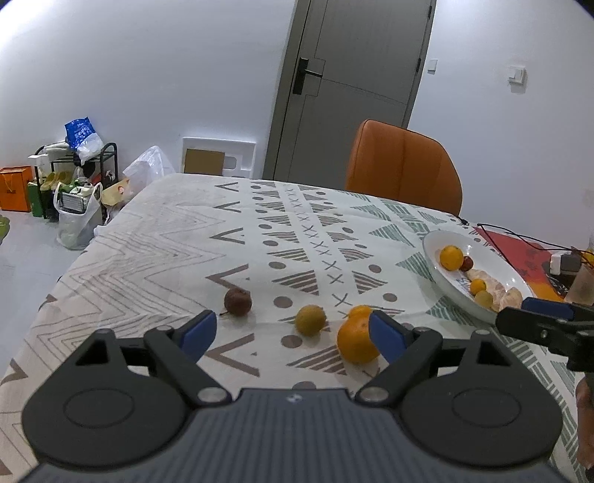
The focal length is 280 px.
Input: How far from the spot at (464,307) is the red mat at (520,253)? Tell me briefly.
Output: Looks like 48.5 centimetres.
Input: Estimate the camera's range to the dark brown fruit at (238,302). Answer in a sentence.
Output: The camera is 22.8 centimetres from the dark brown fruit at (238,302).
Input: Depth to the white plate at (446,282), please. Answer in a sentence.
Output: The white plate at (446,282) sits about 28.6 centimetres away.
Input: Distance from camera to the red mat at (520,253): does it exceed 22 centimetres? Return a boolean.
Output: true
